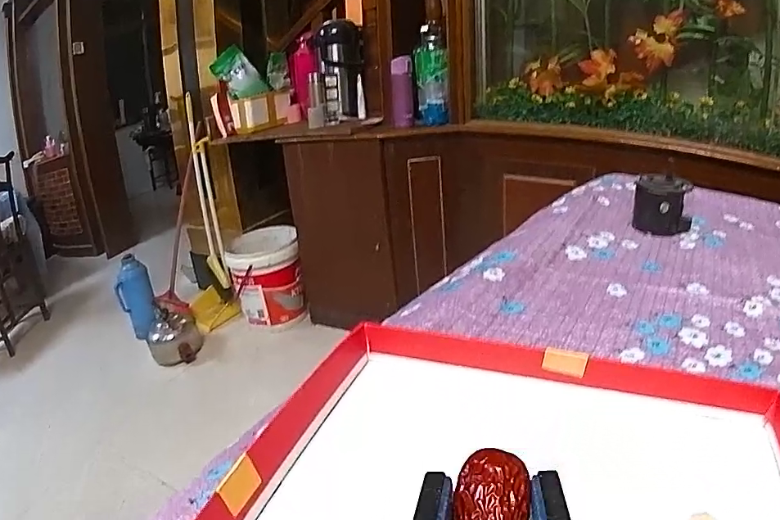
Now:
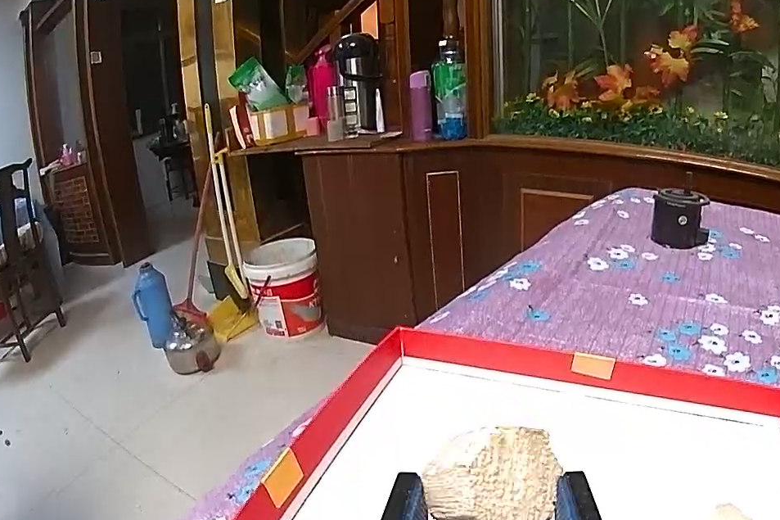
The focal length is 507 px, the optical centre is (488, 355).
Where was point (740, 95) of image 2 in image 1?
[725, 81]
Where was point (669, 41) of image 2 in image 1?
[654, 26]
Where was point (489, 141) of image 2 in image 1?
[470, 126]
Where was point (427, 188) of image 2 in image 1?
[408, 175]
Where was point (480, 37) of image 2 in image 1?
[463, 22]
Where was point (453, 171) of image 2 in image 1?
[435, 157]
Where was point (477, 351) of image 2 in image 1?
[445, 347]
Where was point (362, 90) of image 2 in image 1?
[343, 76]
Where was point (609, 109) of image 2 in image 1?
[592, 94]
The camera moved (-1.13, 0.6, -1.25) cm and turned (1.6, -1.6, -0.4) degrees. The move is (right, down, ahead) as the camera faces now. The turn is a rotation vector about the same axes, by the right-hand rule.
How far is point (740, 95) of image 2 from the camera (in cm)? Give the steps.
In image 1: (725, 81)
Lens distortion: too large to triangulate
Depth ≈ 116.1 cm
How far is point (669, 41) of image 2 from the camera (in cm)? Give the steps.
In image 1: (654, 26)
Lens distortion: too large to triangulate
Depth ≈ 114.8 cm
